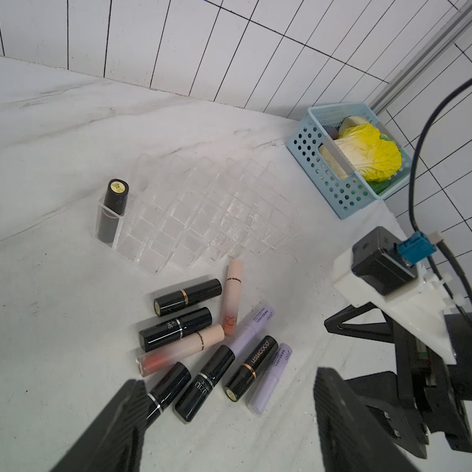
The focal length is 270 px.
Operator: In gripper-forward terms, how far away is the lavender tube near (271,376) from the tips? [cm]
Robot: 13.8
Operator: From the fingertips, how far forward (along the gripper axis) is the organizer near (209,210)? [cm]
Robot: 29.5
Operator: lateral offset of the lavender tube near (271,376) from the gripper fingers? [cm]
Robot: 6.3 to the right
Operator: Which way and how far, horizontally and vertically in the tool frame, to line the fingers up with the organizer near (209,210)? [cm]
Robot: 0.9 to the left, 5.3 down
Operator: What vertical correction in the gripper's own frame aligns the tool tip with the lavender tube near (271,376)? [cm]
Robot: 17.7 down
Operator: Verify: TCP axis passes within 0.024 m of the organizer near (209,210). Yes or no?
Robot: No
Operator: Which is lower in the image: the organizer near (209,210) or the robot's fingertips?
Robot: The robot's fingertips
